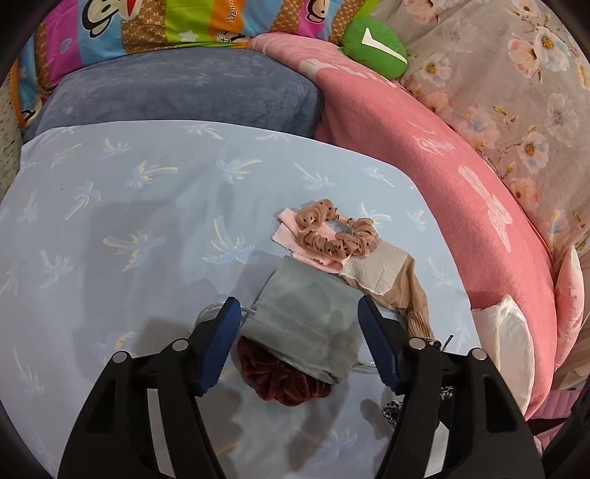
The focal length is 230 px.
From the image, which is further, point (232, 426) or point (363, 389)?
point (363, 389)

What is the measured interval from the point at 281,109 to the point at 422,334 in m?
0.548

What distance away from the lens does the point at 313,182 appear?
0.252 metres

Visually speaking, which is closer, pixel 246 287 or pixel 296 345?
pixel 296 345

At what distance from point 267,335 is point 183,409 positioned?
0.074 metres

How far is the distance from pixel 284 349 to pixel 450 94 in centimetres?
116.4

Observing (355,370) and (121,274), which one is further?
(355,370)

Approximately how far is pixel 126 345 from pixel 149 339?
0.019 meters

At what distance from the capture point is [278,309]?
0.416 ft

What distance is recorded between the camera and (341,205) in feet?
0.814

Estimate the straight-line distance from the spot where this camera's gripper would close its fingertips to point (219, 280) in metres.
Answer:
0.065

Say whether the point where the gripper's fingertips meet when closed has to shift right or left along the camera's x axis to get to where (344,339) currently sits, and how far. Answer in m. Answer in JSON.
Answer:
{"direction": "right", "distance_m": 0.027}

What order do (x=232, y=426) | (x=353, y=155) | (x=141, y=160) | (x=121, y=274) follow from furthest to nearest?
(x=353, y=155) → (x=141, y=160) → (x=121, y=274) → (x=232, y=426)

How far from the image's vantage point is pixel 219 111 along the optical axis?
39.2 cm

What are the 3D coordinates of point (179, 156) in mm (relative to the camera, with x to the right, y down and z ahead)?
(-129, -90, 206)

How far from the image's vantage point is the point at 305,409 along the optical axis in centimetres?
12.6

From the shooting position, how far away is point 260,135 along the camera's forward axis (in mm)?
272

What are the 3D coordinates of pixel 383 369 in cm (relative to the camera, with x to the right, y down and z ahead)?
(3.3, 5.1, 7.5)

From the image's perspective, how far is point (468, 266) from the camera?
0.361 m

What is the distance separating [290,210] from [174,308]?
0.129 m

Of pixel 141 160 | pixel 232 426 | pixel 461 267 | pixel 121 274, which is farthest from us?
pixel 461 267

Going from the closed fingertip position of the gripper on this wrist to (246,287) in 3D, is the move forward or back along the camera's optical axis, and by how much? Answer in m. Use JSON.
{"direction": "forward", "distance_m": 0.032}

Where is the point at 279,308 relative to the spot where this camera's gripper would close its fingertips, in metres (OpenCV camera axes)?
(-0.012, 0.004, -0.003)

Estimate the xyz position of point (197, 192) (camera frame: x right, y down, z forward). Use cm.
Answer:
(-9.4, -4.4, 19.1)

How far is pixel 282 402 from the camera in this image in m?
0.109

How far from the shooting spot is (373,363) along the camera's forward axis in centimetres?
16.0

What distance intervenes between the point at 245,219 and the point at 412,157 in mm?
374
